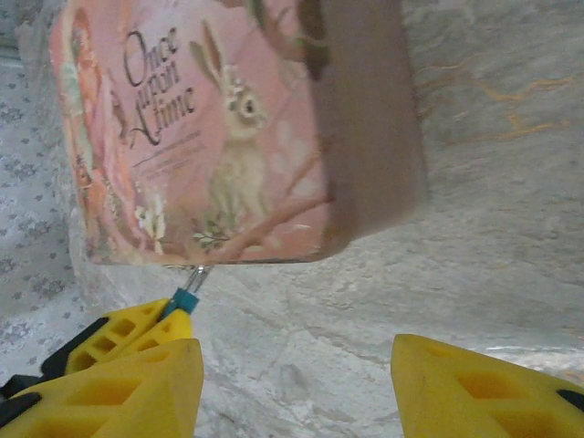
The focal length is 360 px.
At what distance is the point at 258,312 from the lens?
0.282 meters

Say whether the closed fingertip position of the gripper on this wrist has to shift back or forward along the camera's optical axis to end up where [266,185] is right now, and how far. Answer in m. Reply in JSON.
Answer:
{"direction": "forward", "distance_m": 0.035}

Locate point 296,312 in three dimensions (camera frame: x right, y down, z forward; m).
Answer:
(0.002, 0.066, 0.253)

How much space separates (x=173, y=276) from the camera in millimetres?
371

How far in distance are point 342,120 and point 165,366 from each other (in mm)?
87

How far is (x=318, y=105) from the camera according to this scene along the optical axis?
11.1cm

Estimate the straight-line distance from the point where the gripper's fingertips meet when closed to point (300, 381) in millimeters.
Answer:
187

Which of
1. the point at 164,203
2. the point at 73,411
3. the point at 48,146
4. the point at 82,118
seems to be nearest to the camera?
the point at 73,411

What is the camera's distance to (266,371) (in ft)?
0.942

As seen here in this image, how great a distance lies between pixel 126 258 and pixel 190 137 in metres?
0.114

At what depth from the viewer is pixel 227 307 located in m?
0.312

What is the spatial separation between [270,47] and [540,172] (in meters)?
0.116

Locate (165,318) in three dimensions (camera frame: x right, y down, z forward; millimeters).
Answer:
(-74, 58, 206)

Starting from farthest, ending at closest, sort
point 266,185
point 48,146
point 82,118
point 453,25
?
point 48,146
point 82,118
point 453,25
point 266,185

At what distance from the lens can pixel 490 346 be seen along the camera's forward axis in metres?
0.166

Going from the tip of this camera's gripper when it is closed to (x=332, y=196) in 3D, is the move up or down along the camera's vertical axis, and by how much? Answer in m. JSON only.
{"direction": "up", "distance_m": 0.043}

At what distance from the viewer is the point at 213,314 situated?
329mm

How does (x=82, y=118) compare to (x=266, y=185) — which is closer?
(x=266, y=185)

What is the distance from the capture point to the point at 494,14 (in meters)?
0.145

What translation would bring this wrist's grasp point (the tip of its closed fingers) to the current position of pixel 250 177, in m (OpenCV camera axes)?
(-0.017, -0.051, 0.041)

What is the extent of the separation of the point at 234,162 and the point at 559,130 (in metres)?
0.127

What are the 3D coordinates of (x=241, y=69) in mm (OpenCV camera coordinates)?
(-19, -54, 129)

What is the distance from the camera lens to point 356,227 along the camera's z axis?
119 millimetres

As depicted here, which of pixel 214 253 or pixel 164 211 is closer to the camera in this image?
pixel 214 253

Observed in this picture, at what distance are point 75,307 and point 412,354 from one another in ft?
2.478

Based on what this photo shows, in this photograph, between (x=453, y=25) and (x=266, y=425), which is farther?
(x=266, y=425)

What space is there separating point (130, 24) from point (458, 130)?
169 mm
